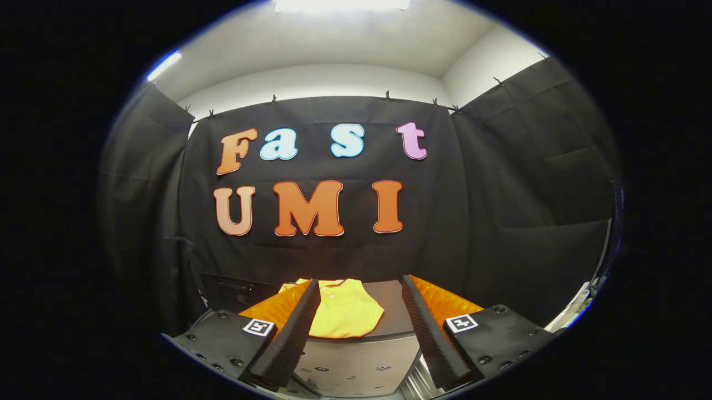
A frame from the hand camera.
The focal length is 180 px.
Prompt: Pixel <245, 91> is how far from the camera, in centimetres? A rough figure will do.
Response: 119 cm

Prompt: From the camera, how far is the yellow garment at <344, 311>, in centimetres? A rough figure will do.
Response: 40 cm

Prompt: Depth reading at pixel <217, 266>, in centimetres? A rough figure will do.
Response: 89 cm

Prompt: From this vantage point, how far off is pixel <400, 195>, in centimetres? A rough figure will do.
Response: 101 cm

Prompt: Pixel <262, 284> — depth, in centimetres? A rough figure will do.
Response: 57 cm

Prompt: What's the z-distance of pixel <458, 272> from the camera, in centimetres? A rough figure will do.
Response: 97 cm

